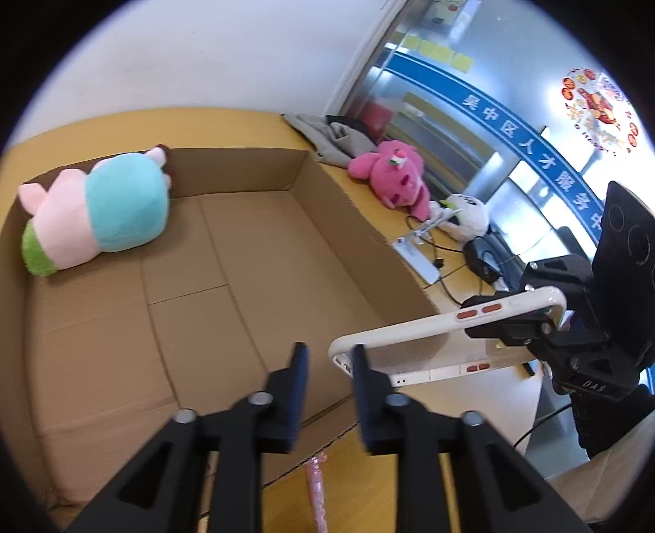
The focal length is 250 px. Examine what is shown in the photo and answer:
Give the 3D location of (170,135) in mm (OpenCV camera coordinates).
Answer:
(-353, -333, 413)

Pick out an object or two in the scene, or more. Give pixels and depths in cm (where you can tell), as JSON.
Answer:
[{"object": "pink pen", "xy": [317, 488], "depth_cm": 16.1}, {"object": "open cardboard box", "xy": [336, 197], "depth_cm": 34.5}, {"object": "white stand", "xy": [418, 254], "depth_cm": 47.8}, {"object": "white phone case", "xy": [434, 345]}, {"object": "white plush", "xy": [467, 213], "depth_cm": 57.8}, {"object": "pink plush", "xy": [393, 172], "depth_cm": 52.1}]

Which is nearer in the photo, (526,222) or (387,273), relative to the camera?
(387,273)

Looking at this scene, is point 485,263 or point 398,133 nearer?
point 485,263

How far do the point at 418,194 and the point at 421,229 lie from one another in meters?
0.226

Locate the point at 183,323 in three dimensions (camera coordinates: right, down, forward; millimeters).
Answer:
(-138, 39, 211)

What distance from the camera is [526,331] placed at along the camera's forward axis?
4.13 inches

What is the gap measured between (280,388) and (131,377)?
17.1 centimetres

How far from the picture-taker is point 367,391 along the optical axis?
84mm

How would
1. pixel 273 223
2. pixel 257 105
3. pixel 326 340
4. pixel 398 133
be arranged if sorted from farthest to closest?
pixel 398 133 → pixel 257 105 → pixel 273 223 → pixel 326 340

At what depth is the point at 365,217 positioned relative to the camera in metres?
0.315

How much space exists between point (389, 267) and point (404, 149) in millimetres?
489

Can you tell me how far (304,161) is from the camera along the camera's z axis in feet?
1.257

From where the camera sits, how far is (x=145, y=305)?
0.199 m

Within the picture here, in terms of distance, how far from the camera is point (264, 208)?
1.205ft

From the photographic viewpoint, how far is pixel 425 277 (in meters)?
0.440

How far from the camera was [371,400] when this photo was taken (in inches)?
3.13

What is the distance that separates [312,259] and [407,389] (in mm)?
211
